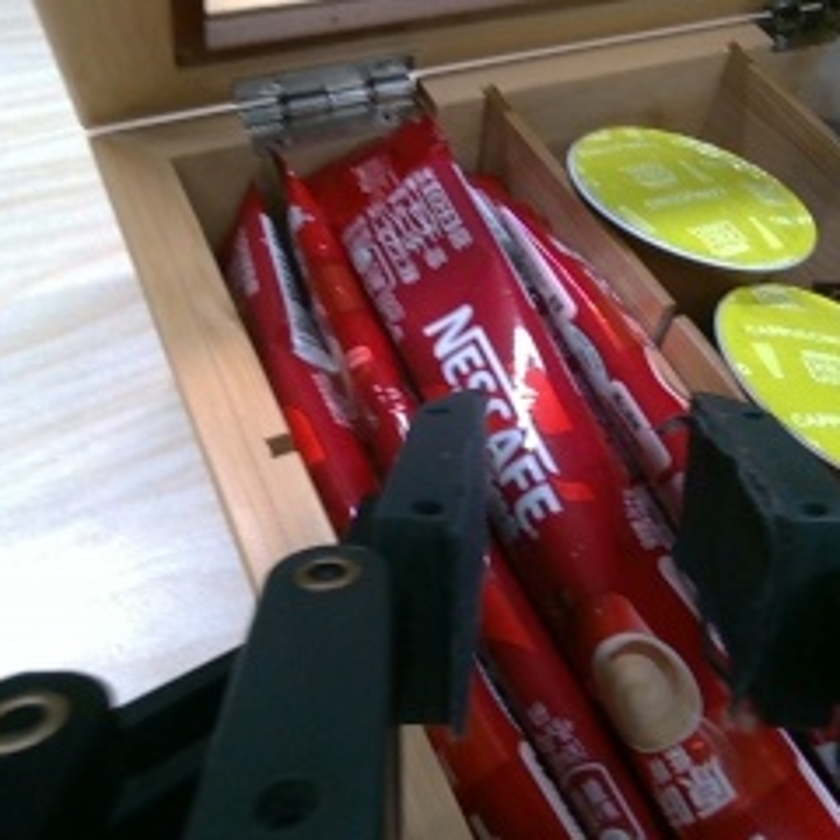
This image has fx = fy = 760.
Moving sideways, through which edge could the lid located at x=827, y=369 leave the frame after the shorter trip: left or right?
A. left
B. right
B
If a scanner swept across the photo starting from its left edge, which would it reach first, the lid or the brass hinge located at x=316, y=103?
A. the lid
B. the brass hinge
B
